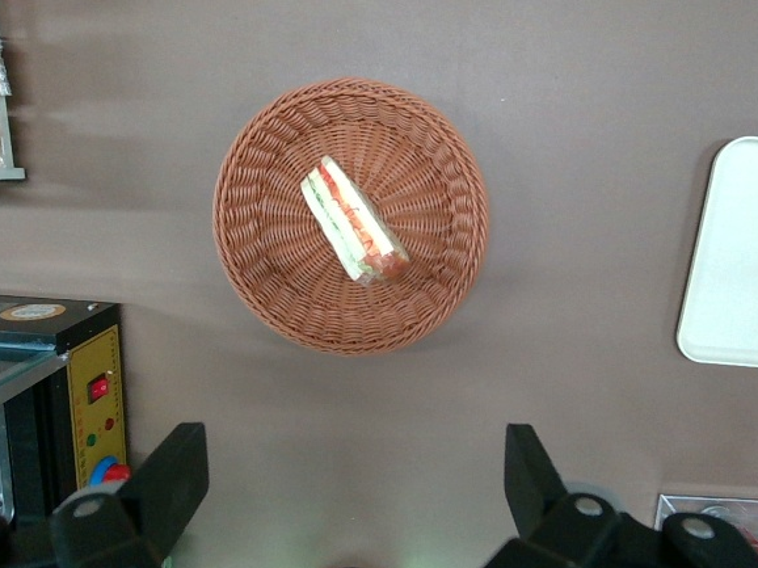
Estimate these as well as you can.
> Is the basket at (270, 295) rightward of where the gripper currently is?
no
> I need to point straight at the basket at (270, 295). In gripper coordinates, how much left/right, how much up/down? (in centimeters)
left by 13.1 cm, then down by 4.7 cm
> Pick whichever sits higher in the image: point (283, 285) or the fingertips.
point (283, 285)
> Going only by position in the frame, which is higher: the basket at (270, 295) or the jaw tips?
the basket at (270, 295)
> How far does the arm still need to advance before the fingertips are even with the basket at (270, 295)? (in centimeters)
~41.7 cm
